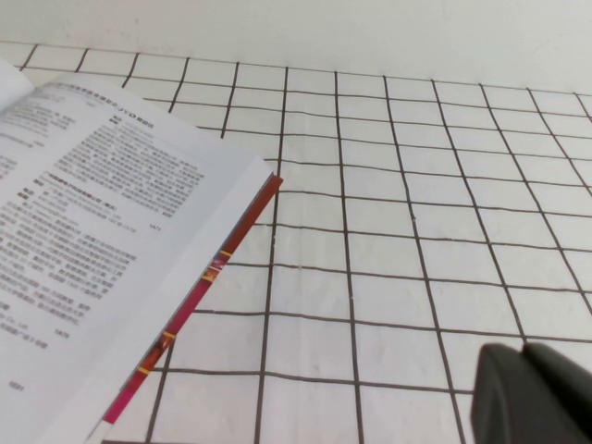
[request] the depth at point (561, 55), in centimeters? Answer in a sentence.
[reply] Seen from the camera, point (561, 55) lies at a depth of 54.5cm.
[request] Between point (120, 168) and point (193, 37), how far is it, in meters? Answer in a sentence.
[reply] Measured in 3D, the distance from point (193, 37) to point (120, 168) is 0.230m.
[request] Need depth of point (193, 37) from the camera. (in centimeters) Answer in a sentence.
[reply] Point (193, 37) is at a depth of 53.5cm.
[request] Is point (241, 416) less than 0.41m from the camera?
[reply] Yes
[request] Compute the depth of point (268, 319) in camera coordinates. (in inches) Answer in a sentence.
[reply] The range from the camera to point (268, 319) is 12.1in.
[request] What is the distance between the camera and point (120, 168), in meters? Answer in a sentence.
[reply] Point (120, 168) is at a depth of 0.357m.
